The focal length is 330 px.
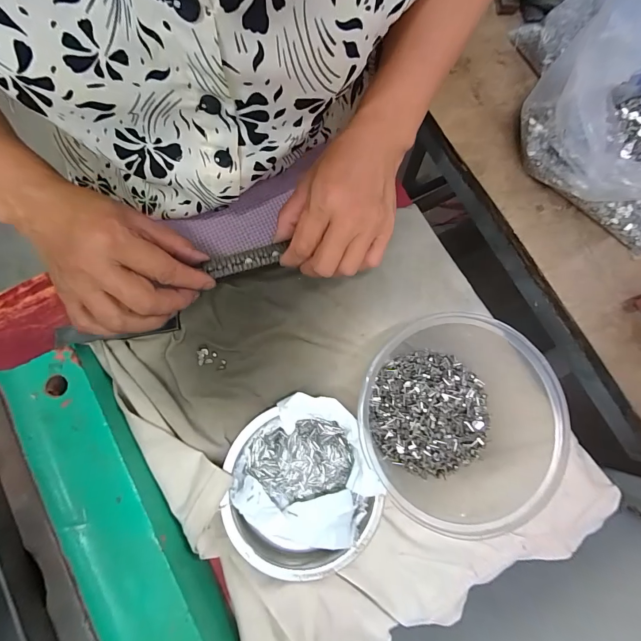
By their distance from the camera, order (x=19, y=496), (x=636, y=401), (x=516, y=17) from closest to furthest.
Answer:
(x=19, y=496)
(x=636, y=401)
(x=516, y=17)

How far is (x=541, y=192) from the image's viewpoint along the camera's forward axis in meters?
0.31

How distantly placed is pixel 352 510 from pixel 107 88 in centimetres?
32.5

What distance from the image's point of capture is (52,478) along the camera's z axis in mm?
215

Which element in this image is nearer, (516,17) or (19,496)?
(19,496)

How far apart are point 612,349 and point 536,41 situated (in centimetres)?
29.9

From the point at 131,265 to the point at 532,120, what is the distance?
34.9cm

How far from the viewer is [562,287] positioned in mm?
291

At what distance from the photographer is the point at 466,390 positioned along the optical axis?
280 millimetres

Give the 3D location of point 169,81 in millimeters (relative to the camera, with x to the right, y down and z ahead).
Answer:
(-84, -133, 185)

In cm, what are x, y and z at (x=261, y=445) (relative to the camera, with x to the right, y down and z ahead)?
(-5.0, 10.4, 27.7)

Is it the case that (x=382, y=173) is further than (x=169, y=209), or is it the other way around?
(x=169, y=209)

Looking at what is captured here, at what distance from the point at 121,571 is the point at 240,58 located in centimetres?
31.0

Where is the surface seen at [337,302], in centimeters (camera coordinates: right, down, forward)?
(1.6, -1.6, 30.0)

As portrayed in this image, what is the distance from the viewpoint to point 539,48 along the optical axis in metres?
0.32

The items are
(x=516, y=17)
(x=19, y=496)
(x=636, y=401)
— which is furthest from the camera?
(x=516, y=17)

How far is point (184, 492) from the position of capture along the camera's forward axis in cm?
24.5

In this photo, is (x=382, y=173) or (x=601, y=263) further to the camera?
(x=601, y=263)

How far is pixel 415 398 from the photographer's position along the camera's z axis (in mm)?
279

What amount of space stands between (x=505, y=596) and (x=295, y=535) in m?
0.54

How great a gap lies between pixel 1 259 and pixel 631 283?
4.723 ft

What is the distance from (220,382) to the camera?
28.1cm

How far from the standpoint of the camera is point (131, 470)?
23.0 centimetres
